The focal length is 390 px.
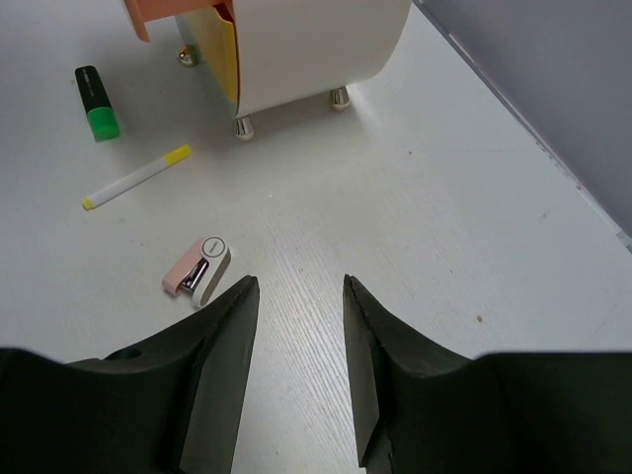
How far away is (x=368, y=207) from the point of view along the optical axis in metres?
0.431

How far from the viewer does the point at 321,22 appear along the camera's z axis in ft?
1.021

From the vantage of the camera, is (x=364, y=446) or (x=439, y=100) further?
(x=439, y=100)

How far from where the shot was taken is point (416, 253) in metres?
0.415

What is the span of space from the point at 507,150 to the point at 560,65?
0.117 m

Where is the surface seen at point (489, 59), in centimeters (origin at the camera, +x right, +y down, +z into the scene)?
(25.2, -26.6, 55.7)

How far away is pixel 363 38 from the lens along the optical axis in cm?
34.9

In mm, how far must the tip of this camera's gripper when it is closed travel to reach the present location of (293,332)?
227

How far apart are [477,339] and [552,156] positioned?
28.7 centimetres

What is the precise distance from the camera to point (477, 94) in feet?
1.725

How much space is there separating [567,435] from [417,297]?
1.232 feet

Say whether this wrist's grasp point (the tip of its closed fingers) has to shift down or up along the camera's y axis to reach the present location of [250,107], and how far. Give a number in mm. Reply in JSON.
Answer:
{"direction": "up", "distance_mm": 147}

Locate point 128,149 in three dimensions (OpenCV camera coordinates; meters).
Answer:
(-0.208, -0.103, 0.426)

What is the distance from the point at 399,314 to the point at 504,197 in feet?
0.666

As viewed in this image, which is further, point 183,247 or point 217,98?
point 217,98

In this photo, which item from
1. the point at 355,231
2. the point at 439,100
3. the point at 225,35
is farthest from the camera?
the point at 439,100

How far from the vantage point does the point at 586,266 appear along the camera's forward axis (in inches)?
17.11

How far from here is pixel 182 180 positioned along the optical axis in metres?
0.418

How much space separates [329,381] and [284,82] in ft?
0.911

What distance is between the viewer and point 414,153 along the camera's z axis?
471 mm

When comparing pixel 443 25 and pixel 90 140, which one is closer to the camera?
pixel 90 140

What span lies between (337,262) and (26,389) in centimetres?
36.8

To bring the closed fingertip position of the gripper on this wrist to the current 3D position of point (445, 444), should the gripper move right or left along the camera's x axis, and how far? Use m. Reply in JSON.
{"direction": "right", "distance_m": 0.022}

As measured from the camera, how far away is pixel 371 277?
0.397m

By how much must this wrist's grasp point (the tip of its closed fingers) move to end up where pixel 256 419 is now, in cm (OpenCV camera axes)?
(-4.5, 13.5, 18.2)

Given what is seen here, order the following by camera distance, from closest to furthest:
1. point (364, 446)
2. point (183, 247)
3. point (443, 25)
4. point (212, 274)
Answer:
point (364, 446) < point (212, 274) < point (183, 247) < point (443, 25)

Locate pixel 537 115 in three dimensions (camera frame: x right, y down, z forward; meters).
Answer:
(0.303, -0.175, 0.523)
